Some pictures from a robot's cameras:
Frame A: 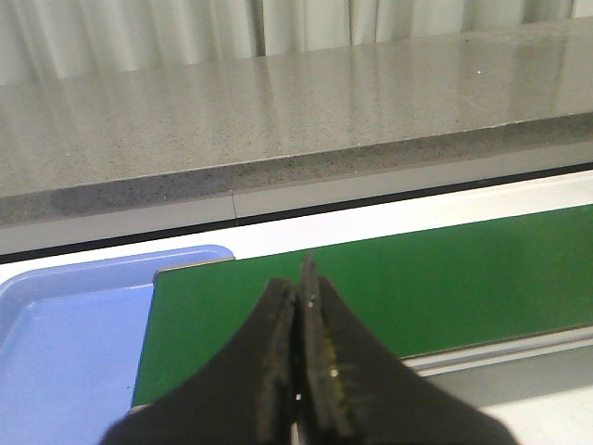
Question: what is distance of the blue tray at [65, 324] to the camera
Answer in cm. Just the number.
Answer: 48.4

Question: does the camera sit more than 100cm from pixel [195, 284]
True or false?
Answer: false

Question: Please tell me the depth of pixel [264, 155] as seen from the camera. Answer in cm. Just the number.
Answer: 60.2

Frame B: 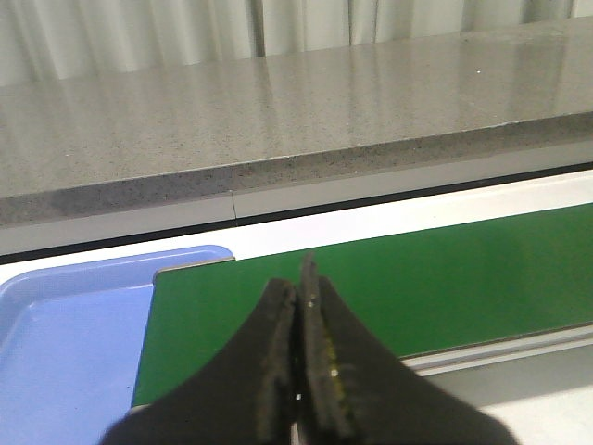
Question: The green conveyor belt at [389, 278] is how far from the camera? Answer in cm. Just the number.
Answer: 40.4

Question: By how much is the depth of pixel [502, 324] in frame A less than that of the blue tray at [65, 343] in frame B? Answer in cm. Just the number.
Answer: 11.9

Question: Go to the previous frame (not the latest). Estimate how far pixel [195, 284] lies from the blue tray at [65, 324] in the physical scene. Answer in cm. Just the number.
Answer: 17.2

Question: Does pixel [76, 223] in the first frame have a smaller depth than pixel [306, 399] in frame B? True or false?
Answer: false

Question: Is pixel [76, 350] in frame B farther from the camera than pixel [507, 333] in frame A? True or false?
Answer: true

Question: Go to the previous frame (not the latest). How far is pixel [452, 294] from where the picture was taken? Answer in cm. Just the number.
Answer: 37.7

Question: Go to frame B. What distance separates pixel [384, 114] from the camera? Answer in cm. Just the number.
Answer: 69.3

